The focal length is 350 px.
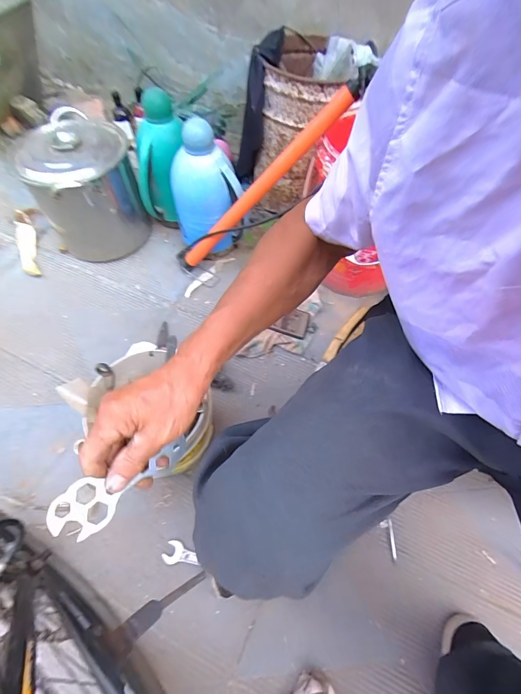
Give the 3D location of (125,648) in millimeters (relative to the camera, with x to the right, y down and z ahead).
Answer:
(-158, 352, 404)

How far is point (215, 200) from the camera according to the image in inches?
32.68

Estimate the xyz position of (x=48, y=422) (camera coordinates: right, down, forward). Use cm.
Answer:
(-47.3, 16.9, 77.1)

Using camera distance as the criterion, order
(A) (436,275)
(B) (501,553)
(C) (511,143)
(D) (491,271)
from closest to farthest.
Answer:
(C) (511,143), (D) (491,271), (A) (436,275), (B) (501,553)

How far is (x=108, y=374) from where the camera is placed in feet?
1.971

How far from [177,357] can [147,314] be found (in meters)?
0.645

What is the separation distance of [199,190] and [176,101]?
1.762 ft

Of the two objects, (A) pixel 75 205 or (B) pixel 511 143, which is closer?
(B) pixel 511 143

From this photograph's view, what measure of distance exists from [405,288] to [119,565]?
26.50 inches

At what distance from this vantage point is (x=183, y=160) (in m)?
0.770

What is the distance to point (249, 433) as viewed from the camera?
344 mm

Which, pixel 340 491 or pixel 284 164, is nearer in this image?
pixel 340 491

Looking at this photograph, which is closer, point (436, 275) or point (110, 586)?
point (436, 275)

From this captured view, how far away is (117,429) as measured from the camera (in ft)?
0.913

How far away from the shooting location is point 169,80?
1225 mm

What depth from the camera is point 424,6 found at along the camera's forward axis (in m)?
0.196

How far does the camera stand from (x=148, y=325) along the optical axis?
35.57 inches

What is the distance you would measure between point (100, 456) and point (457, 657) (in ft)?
1.812

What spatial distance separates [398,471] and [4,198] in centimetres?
139.4

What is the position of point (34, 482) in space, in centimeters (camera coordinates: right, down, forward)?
(-46.1, 27.7, 70.6)

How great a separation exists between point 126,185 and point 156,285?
0.853ft

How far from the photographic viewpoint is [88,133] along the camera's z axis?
86.5 cm

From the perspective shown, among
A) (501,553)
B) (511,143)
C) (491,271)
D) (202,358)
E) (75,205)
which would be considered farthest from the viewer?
(75,205)
